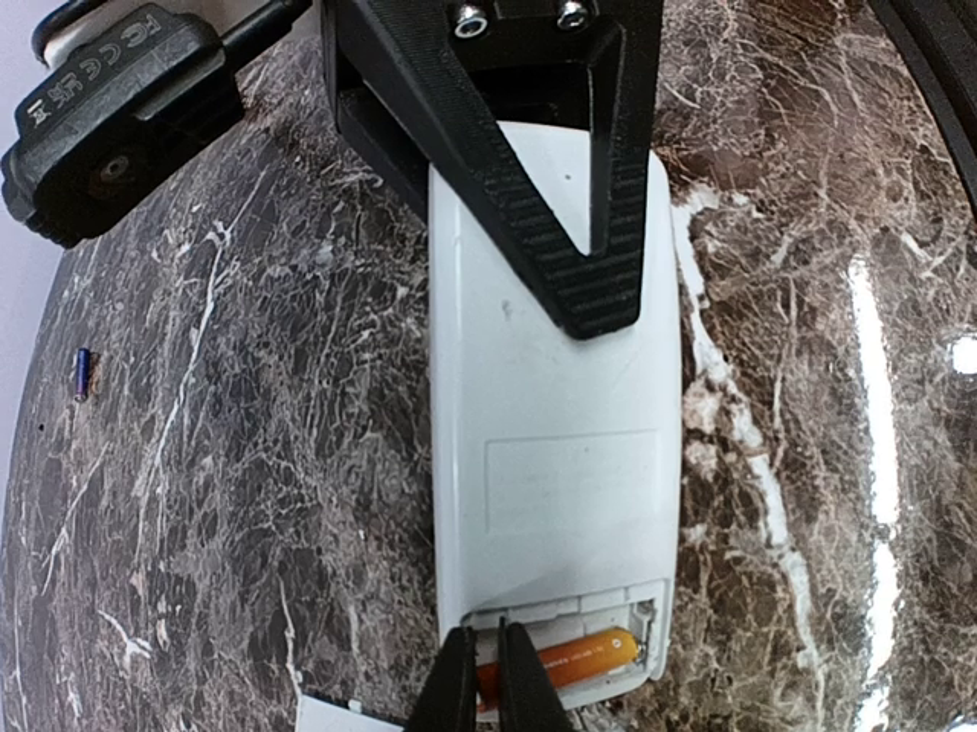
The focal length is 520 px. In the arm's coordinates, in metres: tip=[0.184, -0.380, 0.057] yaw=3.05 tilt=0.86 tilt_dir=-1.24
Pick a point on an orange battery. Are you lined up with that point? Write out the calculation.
Orange battery: at (574, 662)
Spot straight below the gripper: (561, 615)
Error right in the image ≈ 0.013 m
Error up in the image ≈ -0.007 m
Image right, in the arm's axes = (cos(yaw), sin(yaw)) = (cos(3.05), sin(3.05)) = (-0.996, 0.091)
Image up, in the arm's axes = (-sin(yaw), cos(yaw)) = (-0.091, -0.996)
Move = error right × image right + error up × image up = 0.013 × (-0.996, 0.091) + (-0.007) × (-0.091, -0.996) = (-0.012, 0.008) m
Goal = tip + move = (0.184, -0.380) + (-0.012, 0.008) = (0.172, -0.372) m
Distance to move = √((-0.012)² + 0.008²) = 0.014 m
Lined up (within 0.02 m)? 0.014 < 0.02, so yes
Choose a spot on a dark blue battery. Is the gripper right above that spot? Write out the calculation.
Dark blue battery: at (83, 365)
Spot straight below the gripper: (561, 615)
Error right in the image ≈ -0.344 m
Error up in the image ≈ 0.131 m
Image right, in the arm's axes = (cos(yaw), sin(yaw)) = (cos(3.05), sin(3.05)) = (-0.996, 0.091)
Image up, in the arm's axes = (-sin(yaw), cos(yaw)) = (-0.091, -0.996)
Move = error right × image right + error up × image up = -0.344 × (-0.996, 0.091) + 0.131 × (-0.091, -0.996) = (0.331, -0.162) m
Goal = tip + move = (0.184, -0.380) + (0.331, -0.162) = (0.515, -0.542) m
Distance to move = √(0.331² + (-0.162)²) = 0.369 m
Lined up (within 0.02 m)? 0.369 ≥ 0.02, so no
